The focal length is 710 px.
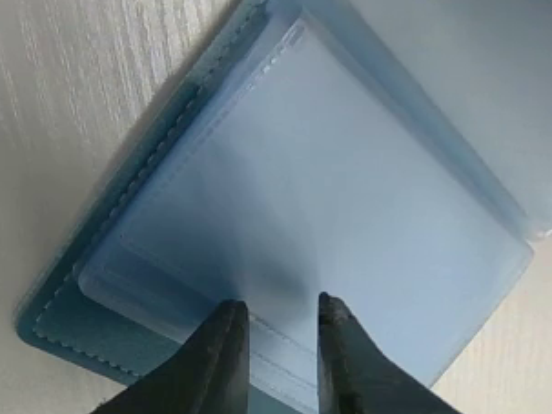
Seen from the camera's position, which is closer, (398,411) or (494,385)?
(398,411)

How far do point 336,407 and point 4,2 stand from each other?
0.08 m

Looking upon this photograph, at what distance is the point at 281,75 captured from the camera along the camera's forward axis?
0.13 metres

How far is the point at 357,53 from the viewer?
140 mm

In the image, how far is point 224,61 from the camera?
13.2 centimetres

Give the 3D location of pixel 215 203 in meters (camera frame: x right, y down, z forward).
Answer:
(-0.012, -0.001, 0.138)

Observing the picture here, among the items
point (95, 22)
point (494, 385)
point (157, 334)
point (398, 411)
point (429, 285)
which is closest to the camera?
point (398, 411)

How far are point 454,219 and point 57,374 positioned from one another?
0.10 m

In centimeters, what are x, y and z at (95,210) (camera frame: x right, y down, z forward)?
(-3.3, 0.1, 13.2)

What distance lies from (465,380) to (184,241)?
111 mm

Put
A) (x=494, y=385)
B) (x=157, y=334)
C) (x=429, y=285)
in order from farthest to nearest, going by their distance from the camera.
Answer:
(x=494, y=385), (x=429, y=285), (x=157, y=334)

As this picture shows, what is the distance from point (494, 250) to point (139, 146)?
9.6cm

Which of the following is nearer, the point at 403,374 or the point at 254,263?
the point at 403,374

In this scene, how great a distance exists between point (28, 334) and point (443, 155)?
95 mm

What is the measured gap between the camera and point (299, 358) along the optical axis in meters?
0.16

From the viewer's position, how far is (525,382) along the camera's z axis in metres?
0.23

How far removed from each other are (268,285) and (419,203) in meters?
0.04

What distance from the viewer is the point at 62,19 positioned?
118 millimetres

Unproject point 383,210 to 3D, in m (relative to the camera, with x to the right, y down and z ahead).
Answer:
(0.024, 0.001, 0.157)

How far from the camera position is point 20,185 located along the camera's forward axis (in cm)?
12.4

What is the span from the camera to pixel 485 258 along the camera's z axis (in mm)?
179

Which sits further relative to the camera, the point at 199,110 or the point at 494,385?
the point at 494,385

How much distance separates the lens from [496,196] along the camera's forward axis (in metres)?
0.17
